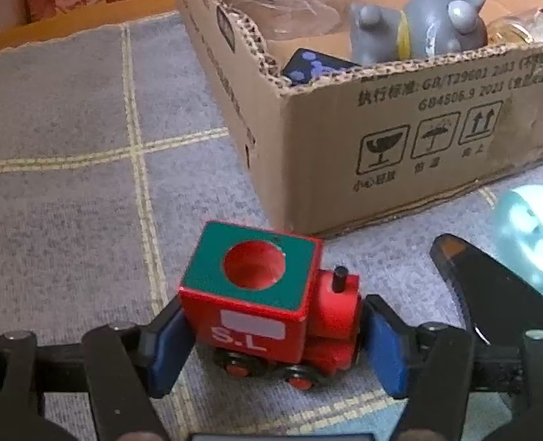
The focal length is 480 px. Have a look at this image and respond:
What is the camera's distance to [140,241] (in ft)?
0.650

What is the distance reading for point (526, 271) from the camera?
0.173 metres

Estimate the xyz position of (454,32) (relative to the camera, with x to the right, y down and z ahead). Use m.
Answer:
(0.086, -0.088, 0.202)

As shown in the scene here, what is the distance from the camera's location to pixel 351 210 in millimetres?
186

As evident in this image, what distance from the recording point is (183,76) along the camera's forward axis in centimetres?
27.7

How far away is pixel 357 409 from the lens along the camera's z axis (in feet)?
0.501

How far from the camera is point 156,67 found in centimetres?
28.4

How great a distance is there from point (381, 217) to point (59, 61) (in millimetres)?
240

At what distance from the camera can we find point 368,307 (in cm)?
12.8

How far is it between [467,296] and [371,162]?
0.063 metres

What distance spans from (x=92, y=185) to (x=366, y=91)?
14.1 centimetres

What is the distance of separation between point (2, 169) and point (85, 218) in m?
0.068

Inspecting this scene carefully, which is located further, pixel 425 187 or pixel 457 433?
pixel 425 187

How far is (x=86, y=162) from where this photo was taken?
22.9cm

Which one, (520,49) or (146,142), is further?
(146,142)

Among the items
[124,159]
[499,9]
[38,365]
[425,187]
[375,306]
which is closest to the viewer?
[38,365]

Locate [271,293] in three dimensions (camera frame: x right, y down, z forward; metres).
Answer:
(0.000, 0.018, 0.117)

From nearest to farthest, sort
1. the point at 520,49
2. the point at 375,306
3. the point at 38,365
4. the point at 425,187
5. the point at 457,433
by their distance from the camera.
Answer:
the point at 457,433 < the point at 38,365 < the point at 375,306 < the point at 520,49 < the point at 425,187

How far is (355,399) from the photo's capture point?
15.5 cm

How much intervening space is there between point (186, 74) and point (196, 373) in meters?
0.186

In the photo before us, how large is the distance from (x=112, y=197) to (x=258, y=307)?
126 millimetres

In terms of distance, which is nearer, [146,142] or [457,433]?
[457,433]

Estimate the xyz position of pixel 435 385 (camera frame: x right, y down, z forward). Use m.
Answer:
(0.028, 0.029, 0.077)
